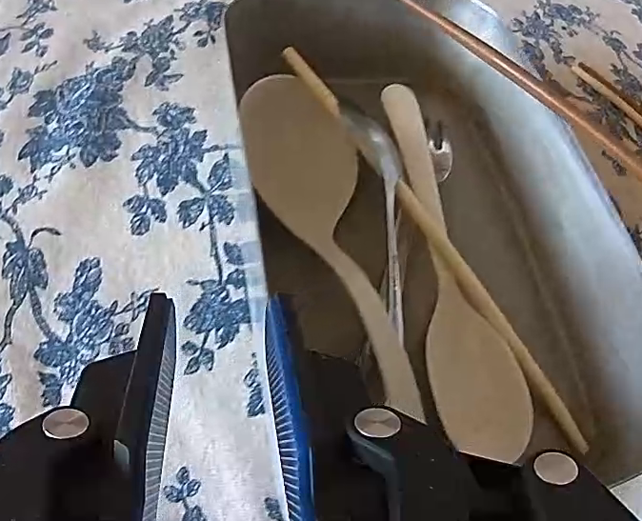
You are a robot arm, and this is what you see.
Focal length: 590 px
> Range to the metal tray @ <632, 309>?
Options: 9 centimeters | 35 centimeters | 4 centimeters | 18 centimeters
18 centimeters
> I want to know how far the point at <111, 165> is from the camera.
Options: 23 centimeters | 13 centimeters
23 centimeters
> How much more remote from the camera is the point at <145, 211> than the point at <336, 398>?
Options: 8 centimeters | 13 centimeters
13 centimeters
